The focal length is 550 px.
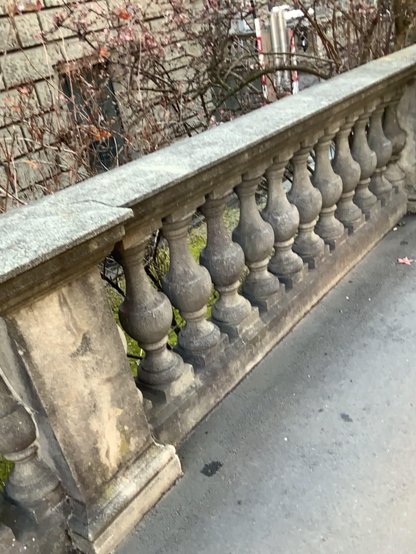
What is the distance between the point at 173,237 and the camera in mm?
2054

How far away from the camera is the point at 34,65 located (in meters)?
2.52

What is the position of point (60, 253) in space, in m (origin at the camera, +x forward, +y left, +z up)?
(1.42, 0.38, 0.06)

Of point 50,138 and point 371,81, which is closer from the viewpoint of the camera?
point 50,138

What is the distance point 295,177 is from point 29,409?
1787mm

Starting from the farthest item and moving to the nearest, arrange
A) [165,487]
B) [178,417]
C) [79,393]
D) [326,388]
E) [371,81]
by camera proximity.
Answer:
[371,81] > [326,388] > [178,417] > [165,487] > [79,393]

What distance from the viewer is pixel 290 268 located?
111 inches

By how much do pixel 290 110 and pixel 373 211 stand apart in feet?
4.12

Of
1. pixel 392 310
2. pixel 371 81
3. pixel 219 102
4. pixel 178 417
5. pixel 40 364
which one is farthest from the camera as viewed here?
pixel 219 102

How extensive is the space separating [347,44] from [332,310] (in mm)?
2190

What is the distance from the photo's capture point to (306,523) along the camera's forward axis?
1764 millimetres

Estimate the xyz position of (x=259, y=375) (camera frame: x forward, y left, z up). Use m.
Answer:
(2.53, -0.24, -0.46)

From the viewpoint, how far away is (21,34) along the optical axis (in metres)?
2.75

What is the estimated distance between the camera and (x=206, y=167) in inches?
78.8

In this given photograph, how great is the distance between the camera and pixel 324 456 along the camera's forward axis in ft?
6.62

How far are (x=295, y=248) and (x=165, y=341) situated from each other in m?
1.00

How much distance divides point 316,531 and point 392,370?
0.91 metres

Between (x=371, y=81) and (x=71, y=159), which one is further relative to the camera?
(x=371, y=81)

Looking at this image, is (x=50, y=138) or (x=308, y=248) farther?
(x=308, y=248)

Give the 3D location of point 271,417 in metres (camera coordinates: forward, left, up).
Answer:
(2.26, -0.26, -0.58)

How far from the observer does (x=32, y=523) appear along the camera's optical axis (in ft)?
5.61

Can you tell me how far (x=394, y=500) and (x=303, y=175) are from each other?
166 centimetres

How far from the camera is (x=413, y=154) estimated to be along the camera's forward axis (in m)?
3.96
